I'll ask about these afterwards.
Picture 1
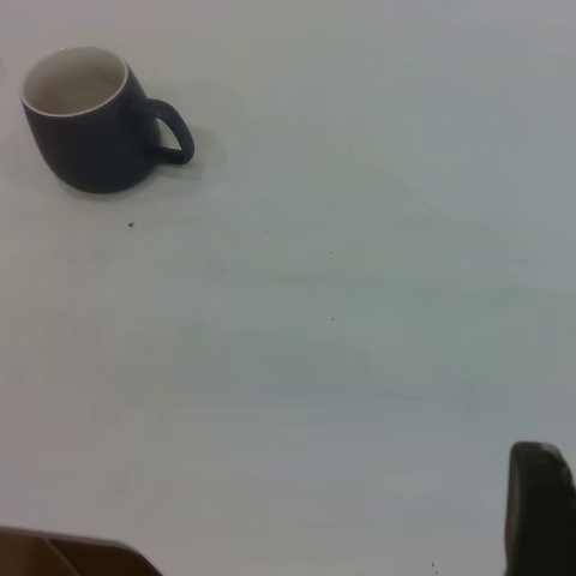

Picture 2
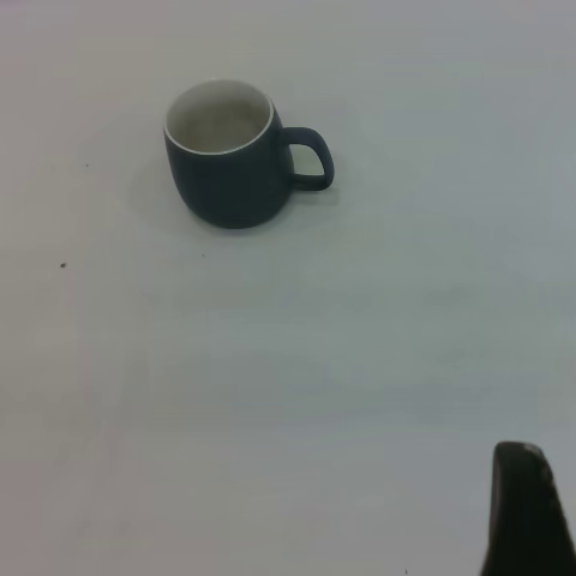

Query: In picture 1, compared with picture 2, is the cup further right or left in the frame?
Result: Left
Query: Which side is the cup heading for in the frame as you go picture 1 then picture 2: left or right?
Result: Right
